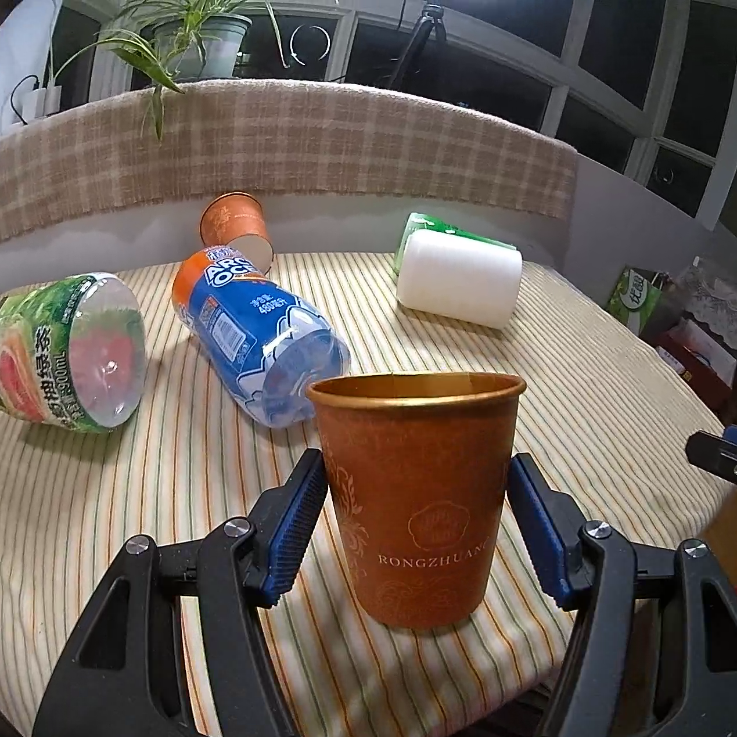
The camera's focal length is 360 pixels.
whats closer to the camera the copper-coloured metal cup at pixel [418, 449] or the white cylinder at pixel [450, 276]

the copper-coloured metal cup

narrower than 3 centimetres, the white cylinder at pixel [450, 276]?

no

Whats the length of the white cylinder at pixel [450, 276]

9.6 centimetres

